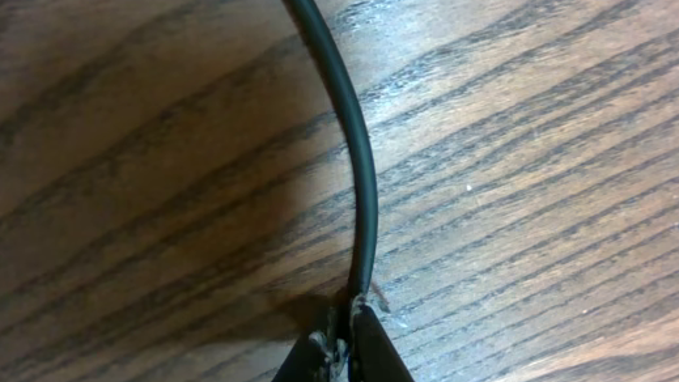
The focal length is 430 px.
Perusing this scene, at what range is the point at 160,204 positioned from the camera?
8.6cm

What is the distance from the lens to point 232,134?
8.4 cm

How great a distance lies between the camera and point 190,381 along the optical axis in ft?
0.324

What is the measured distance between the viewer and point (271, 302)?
9.6 centimetres

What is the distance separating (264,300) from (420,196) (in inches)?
1.63

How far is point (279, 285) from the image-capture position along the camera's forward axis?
9.5 cm

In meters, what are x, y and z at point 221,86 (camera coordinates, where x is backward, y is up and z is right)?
(-0.081, 0.020, -0.023)

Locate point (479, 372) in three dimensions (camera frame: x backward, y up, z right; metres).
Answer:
(-0.111, -0.047, 0.037)

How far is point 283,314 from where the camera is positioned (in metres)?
0.097

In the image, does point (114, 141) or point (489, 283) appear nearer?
point (114, 141)

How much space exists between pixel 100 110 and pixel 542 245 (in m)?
0.101

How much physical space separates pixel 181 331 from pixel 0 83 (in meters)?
0.059

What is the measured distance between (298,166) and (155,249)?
0.034 metres

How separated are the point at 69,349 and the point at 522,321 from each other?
4.15 inches

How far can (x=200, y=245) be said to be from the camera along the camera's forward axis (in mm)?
90

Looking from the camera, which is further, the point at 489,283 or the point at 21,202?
the point at 489,283

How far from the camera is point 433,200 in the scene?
0.095m

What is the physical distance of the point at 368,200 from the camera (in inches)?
3.59

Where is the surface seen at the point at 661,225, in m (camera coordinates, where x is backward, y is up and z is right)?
(-0.107, -0.009, 0.083)

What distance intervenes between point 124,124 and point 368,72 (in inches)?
1.88
